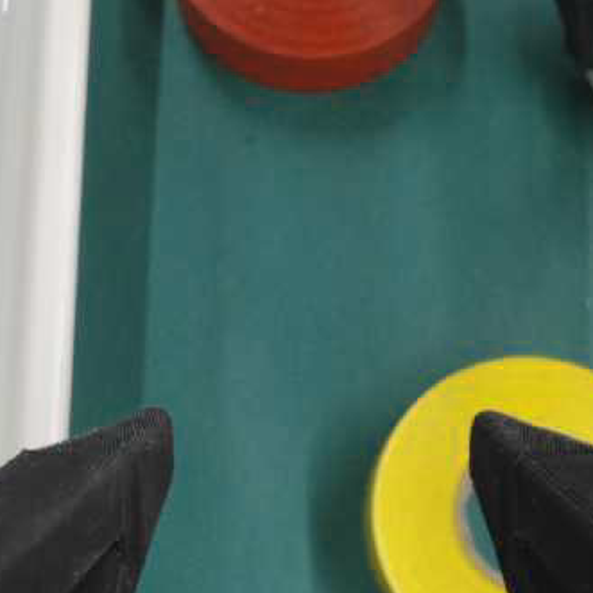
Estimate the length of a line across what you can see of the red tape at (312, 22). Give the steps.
Actual size ≈ 6.0 cm
Edges: (192, 29), (425, 29)
Apparent size = 425 - 192 = 233 px
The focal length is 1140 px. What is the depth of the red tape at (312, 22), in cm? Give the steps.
Distance = focal length × actual size / apparent size = 1140 × 6.0 / 233 = 29.4 cm
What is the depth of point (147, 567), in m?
0.27
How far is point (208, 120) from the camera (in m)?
0.30
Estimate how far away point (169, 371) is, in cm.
28.1
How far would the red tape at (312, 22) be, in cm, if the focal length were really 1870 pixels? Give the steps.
Distance = focal length × actual size / apparent size = 1870 × 6.0 / 233 = 48.2 cm
